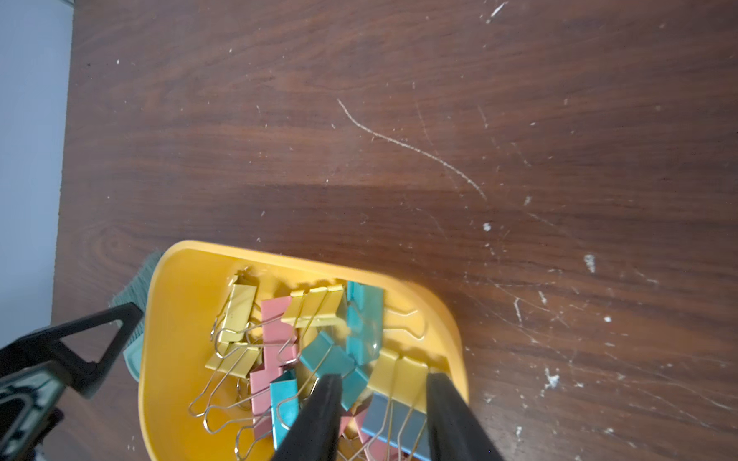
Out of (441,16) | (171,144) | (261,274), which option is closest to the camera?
(441,16)

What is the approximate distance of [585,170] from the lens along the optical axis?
6.47 inches

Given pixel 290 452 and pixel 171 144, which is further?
pixel 171 144

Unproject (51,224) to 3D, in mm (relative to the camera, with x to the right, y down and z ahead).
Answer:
(-532, -10, 469)

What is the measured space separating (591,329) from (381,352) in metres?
0.128

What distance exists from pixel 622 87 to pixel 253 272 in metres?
0.297

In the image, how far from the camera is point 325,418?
72mm

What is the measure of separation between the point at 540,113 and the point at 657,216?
0.082m

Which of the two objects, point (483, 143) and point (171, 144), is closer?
point (483, 143)

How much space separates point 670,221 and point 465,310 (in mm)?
115

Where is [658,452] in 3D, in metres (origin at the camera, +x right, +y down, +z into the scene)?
(0.148, 0.106, 0.144)

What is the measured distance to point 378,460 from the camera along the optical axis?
7.30 inches

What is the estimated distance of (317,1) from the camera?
10.10 inches

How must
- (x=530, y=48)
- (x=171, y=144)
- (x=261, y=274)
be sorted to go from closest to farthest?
(x=530, y=48), (x=261, y=274), (x=171, y=144)

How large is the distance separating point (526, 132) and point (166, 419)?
1.105ft

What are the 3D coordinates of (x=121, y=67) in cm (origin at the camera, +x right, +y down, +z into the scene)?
(-35.7, -21.9, 40.3)

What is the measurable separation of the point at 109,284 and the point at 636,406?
1.782 feet

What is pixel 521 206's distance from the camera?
0.177 meters

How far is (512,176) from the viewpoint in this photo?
0.180 m

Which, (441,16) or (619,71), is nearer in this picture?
(619,71)

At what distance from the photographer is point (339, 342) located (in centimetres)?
22.1

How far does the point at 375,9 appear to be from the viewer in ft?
0.757

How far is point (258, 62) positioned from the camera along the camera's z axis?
0.284 m
